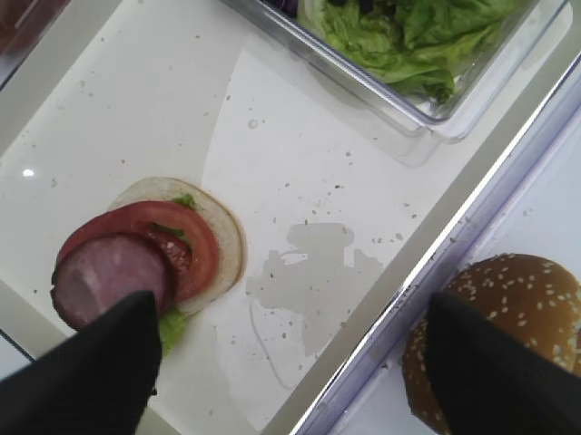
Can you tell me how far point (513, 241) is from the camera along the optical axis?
25.6 centimetres

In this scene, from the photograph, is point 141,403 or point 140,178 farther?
point 140,178

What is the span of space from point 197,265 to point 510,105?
19.8 cm

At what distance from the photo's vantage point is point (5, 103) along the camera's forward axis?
264 millimetres

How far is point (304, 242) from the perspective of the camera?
26.4cm

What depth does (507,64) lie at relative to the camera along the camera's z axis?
0.211 metres

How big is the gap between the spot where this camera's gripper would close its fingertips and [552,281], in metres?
0.116

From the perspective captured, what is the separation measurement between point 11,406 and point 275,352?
8.02 inches

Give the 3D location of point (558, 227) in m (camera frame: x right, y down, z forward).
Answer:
(0.151, 0.013, 0.255)

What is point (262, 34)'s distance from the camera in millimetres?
274

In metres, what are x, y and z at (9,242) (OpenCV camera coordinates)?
(-0.176, 0.024, 0.277)

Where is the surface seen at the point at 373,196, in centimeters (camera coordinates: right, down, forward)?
(4.8, -0.5, 26.2)

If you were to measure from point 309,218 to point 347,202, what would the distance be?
2.5cm

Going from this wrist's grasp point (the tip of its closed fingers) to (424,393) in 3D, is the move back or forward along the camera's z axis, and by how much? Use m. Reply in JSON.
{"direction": "forward", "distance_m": 0.070}

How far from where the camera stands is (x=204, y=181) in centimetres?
27.1

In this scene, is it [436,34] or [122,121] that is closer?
[436,34]

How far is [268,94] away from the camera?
27.2cm

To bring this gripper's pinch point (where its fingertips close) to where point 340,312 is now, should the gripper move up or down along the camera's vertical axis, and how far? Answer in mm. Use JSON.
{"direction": "down", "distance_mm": 30}

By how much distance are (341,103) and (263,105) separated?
4.8cm

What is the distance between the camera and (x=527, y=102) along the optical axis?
246mm

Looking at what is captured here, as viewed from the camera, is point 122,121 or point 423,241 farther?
point 122,121

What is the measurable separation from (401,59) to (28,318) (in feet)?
0.861

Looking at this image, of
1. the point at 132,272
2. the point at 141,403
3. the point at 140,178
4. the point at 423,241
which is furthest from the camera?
the point at 140,178

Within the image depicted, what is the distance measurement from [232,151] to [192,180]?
3.0 cm

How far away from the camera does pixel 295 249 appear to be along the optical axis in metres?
0.264

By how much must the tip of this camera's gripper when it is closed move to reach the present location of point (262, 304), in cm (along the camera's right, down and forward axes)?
(-1.8, 2.7, 14.4)

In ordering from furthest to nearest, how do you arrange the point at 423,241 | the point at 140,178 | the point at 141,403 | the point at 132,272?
1. the point at 140,178
2. the point at 423,241
3. the point at 132,272
4. the point at 141,403
